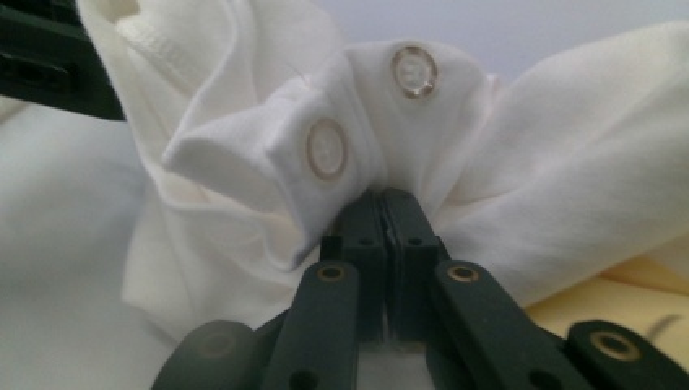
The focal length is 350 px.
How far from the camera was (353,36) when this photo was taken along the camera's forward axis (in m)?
0.224

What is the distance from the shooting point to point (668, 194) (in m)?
0.078

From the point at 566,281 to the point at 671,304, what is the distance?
2.6cm

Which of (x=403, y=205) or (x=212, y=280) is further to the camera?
(x=212, y=280)

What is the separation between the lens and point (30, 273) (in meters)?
0.169

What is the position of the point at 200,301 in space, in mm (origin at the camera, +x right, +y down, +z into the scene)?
(-48, 36, 117)

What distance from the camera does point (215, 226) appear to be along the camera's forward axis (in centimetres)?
11.9

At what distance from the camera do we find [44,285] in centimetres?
16.2

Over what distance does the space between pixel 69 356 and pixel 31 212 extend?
109mm

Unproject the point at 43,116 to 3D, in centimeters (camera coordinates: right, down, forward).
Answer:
(-23.3, -6.1, 27.2)

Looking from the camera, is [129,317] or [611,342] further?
[129,317]

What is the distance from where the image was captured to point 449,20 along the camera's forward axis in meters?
0.208

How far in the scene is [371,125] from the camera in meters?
0.101

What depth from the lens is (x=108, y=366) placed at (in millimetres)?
129

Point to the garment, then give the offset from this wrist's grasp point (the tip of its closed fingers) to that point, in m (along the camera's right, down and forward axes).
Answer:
(569,163), offset (0.049, -0.014, -0.023)

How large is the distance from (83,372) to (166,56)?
0.389 feet

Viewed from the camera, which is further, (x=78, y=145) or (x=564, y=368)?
(x=78, y=145)

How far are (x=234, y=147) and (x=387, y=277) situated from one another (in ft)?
0.166
